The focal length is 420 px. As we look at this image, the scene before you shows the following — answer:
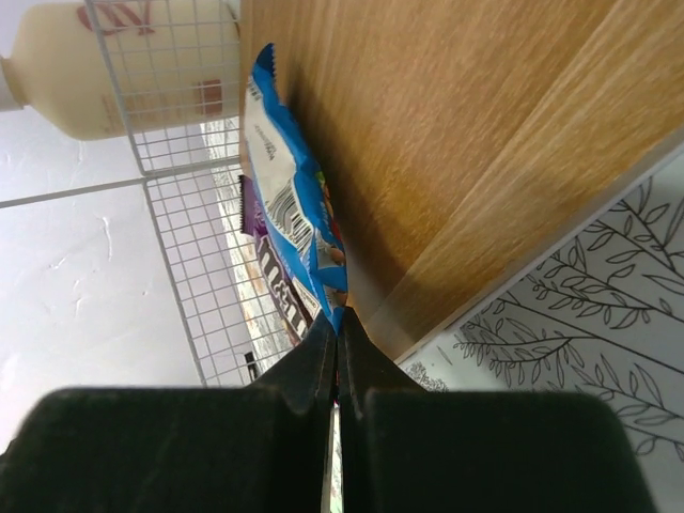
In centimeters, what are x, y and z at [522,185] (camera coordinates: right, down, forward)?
(3.6, -1.5, 8.4)

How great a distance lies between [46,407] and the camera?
0.109 feet

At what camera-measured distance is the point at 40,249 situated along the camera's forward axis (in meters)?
0.517

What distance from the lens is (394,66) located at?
4.36 inches

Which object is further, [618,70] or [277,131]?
[277,131]

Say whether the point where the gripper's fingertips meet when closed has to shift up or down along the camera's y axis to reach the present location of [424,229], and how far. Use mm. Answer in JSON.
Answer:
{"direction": "up", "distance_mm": 28}

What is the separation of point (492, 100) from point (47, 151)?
0.551m

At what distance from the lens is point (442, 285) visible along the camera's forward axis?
12.0 cm

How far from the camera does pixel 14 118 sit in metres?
0.455

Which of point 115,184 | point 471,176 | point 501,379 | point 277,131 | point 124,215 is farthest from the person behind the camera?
point 124,215

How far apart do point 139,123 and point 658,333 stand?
28.3cm

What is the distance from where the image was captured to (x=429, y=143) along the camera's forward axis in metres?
0.107

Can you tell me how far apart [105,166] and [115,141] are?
33 millimetres

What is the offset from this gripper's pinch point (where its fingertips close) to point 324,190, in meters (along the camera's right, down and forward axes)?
(-0.005, -0.046, 0.009)

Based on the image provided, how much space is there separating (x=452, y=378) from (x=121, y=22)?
0.837ft

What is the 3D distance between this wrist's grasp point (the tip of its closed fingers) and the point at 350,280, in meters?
0.035

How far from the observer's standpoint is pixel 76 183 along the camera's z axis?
50.6 centimetres

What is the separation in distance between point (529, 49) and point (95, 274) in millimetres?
609

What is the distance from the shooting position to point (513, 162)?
0.085 meters

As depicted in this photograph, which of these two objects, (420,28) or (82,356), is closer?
(420,28)

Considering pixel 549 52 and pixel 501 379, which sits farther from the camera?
pixel 501 379

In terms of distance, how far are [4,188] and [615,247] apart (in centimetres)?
59.7

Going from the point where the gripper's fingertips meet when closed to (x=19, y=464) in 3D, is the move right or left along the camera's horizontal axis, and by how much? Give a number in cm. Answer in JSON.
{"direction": "left", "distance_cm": 2.2}

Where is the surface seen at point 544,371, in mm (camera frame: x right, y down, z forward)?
(54, 30, 112)

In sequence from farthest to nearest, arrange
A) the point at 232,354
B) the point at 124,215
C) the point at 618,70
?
the point at 232,354
the point at 124,215
the point at 618,70

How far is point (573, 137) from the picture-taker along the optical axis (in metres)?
0.071

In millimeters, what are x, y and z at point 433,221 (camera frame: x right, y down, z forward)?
(25, -11, 115)
